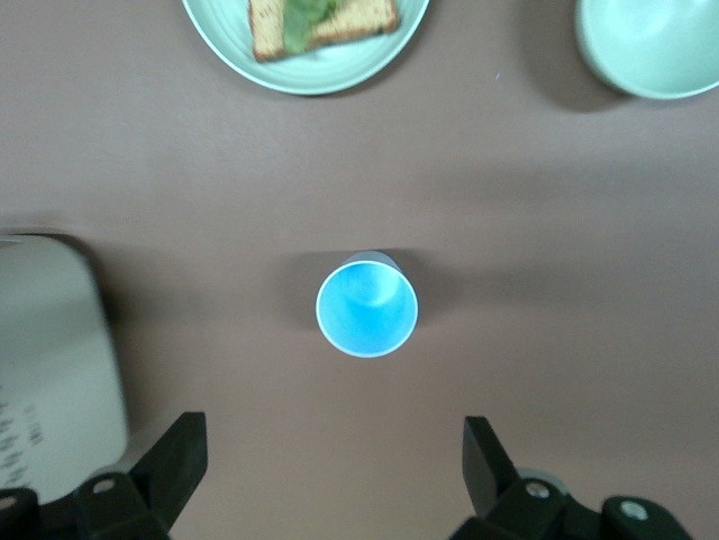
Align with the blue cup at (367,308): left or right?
right

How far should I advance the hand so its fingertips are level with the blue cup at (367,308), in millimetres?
~253 mm

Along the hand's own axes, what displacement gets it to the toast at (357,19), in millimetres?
right by 6 mm, then up by 242 mm, then forward by 188 mm

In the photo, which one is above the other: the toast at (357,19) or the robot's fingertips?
the toast at (357,19)

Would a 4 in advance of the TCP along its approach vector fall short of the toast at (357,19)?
yes

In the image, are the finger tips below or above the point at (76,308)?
below

